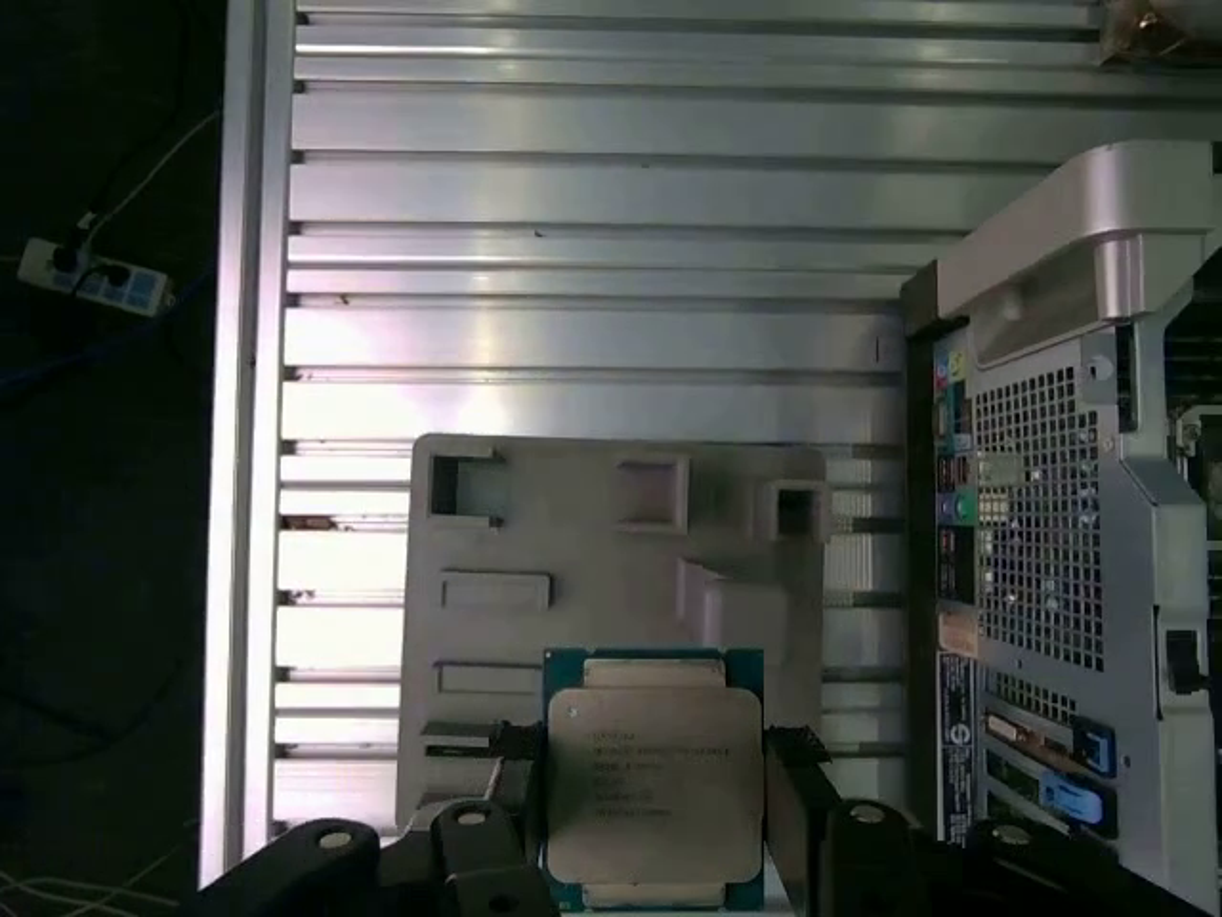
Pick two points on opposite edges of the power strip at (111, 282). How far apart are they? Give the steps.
Physical size: about 24.2 cm
Edge pixels: (21, 258), (170, 298)
Apparent size = sqrt((170 - 21)^2 + (298 - 258)^2) = 154 px
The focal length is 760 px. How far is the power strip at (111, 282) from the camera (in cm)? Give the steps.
Distance = focal length * physical size / apparent size = 760 * 24.2 / 154 = 119.4 cm
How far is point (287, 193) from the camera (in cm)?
40.8
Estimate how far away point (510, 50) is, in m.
0.414
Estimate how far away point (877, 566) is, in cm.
40.3
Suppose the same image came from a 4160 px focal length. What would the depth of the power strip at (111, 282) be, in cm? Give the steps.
Distance = focal length * physical size / apparent size = 4160 * 24.2 / 154 = 653.7 cm
